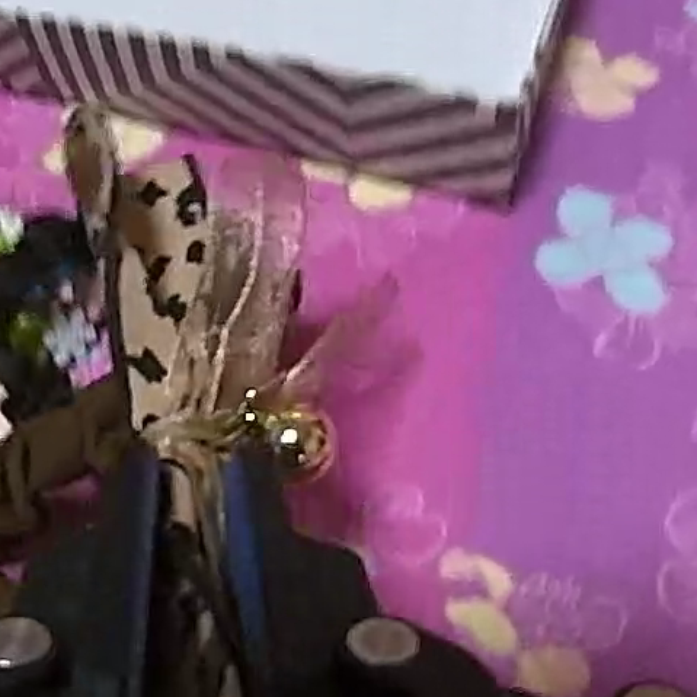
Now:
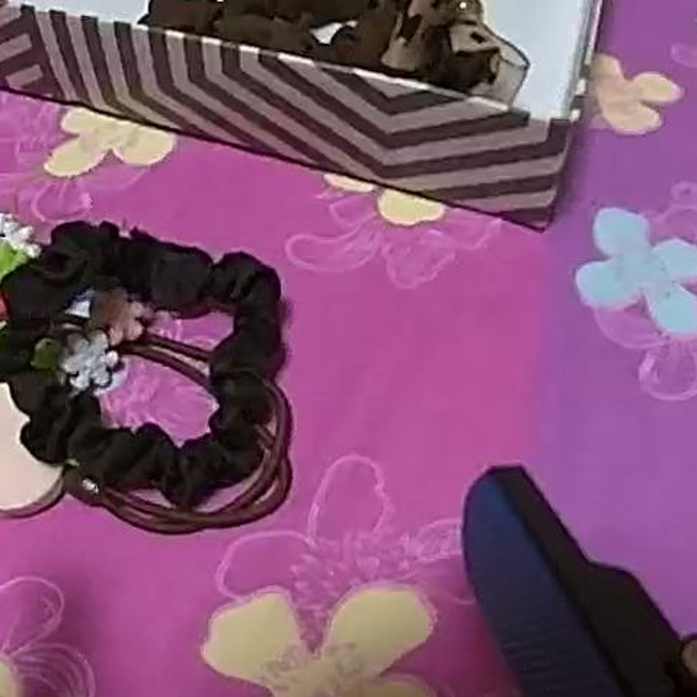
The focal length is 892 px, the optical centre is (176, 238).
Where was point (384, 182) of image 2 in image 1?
[353, 168]
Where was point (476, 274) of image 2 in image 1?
[438, 254]
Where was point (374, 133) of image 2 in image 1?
[336, 122]
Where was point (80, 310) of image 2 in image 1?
[64, 291]
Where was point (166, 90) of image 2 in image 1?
[149, 88]
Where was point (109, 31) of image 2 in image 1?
[94, 34]
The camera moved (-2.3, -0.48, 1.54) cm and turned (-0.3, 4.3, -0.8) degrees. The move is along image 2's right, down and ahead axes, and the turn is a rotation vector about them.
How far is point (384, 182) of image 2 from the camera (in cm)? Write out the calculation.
Same point in image 1: (353, 168)
Lens distortion: small
With the camera's turn undone = (353, 168) rotated by (0.3, -4.3, 0.8) degrees = (285, 166)
Parallax in x = 285 - 384 = -99 px
Pixels from centre = 285 - 176 = 109 px
Depth = (focal length × move right - pixels from centre × move ahead) / parallax = (892 × (-2.3) - 109 × 1.54) / (-99) = (-2051.6 - 167.86) / (-99) = -2219.46 / (-99) = 22.4 cm
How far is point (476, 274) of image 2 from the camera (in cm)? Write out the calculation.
Same point in image 1: (438, 254)
Lens distortion: too large to triangulate
Depth by eye ≈ 20.6 cm
